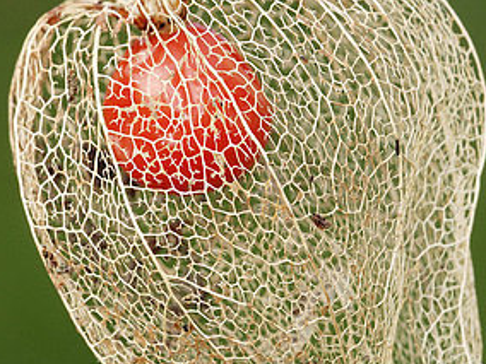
From the skeletal husk at (283, 243) to the red berry at (185, 111) it is 0.013 metres.
The red berry has a width of 0.013 metres.
